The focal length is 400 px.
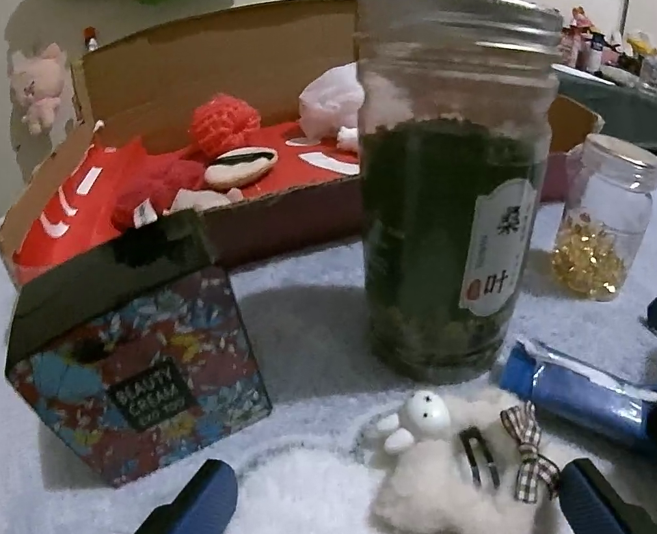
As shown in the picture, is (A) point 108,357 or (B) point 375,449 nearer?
(A) point 108,357

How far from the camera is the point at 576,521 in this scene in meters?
0.074

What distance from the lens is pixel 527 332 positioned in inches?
6.01

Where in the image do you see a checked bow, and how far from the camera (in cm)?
[529,447], 9.7 cm

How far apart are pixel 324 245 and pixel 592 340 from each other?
14.0 centimetres

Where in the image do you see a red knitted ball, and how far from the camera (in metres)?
[223, 121], 0.309 metres

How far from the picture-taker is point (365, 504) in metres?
0.102

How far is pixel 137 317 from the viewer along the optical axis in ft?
0.301

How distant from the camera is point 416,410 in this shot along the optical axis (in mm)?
109

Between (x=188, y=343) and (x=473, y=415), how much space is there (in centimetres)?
8.8

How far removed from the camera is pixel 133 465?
0.363 ft

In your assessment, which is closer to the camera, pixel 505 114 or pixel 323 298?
pixel 505 114

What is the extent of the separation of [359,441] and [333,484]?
1.8cm

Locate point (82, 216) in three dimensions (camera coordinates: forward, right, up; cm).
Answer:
(24.8, -17.7, 4.5)

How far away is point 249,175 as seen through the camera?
0.882 feet

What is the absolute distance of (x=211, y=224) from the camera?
0.175 metres

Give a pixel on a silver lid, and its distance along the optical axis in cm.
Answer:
(461, 19), 7.3 cm

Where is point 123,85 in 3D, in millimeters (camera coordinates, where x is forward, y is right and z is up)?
(334, -209, 190)

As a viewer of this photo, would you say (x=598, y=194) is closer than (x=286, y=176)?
Yes

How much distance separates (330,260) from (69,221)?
0.194m
